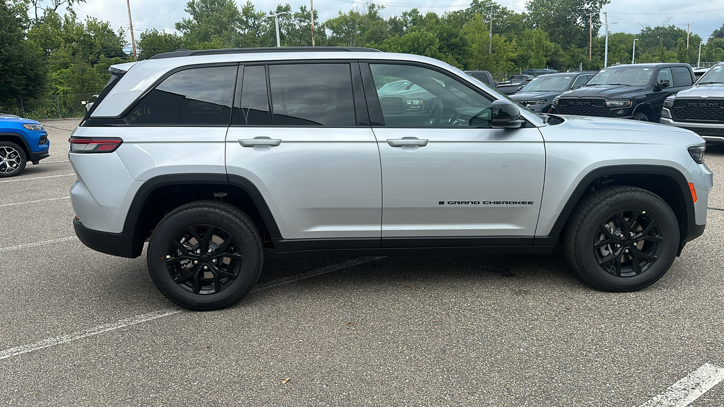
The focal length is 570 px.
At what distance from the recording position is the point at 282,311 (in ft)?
13.2

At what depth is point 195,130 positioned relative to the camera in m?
3.87

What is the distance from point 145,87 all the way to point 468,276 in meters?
2.78

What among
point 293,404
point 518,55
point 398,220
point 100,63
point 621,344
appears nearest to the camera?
point 293,404

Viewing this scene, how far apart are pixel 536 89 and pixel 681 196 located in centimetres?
1316

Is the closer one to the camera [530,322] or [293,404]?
[293,404]

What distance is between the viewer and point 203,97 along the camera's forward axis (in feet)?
12.9

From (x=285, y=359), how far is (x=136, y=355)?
35.7 inches

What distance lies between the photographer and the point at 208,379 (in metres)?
3.13

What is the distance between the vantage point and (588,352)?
330cm

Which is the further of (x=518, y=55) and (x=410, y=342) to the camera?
(x=518, y=55)

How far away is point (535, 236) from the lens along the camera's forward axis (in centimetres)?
409

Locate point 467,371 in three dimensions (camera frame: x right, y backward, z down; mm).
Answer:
(573, -3131, 913)

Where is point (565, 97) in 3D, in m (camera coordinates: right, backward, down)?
(4.51, -12.74, -2.35)

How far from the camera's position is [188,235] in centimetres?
397

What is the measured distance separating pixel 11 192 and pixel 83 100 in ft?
90.5

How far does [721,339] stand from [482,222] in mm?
1581

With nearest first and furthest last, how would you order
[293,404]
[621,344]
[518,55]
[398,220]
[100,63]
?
[293,404] < [621,344] < [398,220] < [100,63] < [518,55]

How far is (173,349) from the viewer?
137 inches

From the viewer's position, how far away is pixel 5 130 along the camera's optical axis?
1035cm

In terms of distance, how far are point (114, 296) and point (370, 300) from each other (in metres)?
1.96

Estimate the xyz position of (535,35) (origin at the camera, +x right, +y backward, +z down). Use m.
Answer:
(19.42, -64.31, -18.76)

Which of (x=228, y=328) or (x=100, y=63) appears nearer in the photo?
(x=228, y=328)
